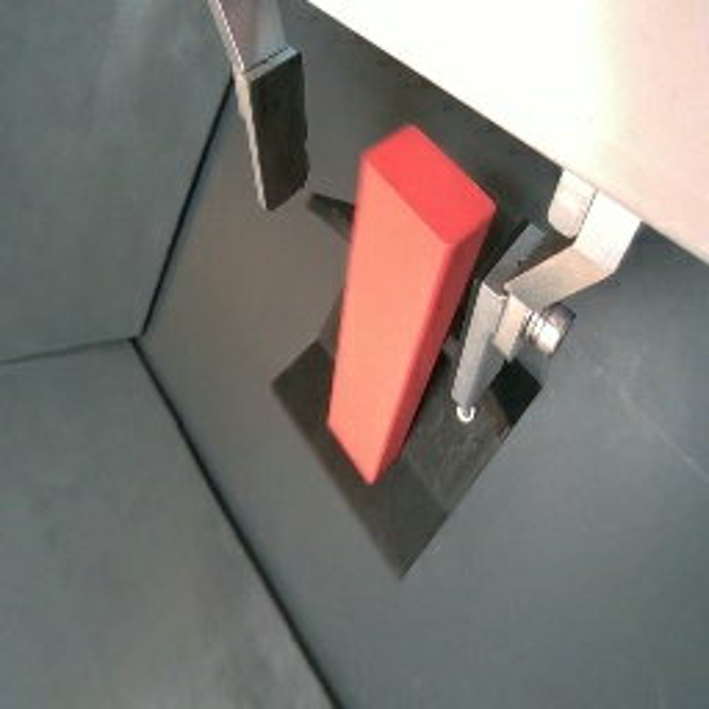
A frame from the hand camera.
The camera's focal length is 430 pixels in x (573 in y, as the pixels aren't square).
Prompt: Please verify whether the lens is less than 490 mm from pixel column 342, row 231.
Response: Yep.

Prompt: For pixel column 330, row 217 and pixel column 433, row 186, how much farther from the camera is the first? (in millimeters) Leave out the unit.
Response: 68

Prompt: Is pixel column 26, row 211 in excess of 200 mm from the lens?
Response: Yep.

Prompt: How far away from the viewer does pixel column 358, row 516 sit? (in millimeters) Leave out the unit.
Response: 251

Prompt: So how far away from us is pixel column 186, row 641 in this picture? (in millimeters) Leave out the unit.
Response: 325

